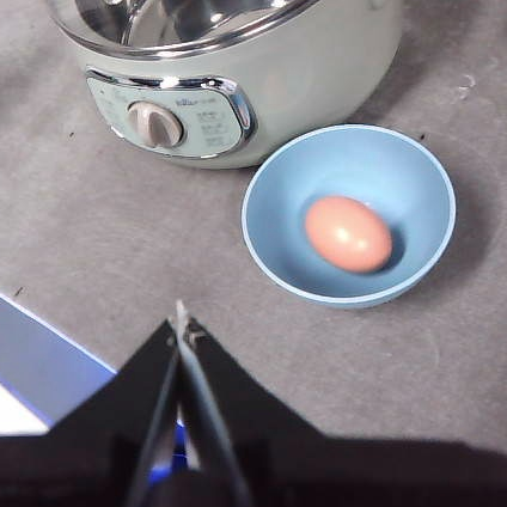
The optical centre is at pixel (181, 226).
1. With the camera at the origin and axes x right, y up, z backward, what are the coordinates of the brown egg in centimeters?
(10.1, -0.4, -33.0)
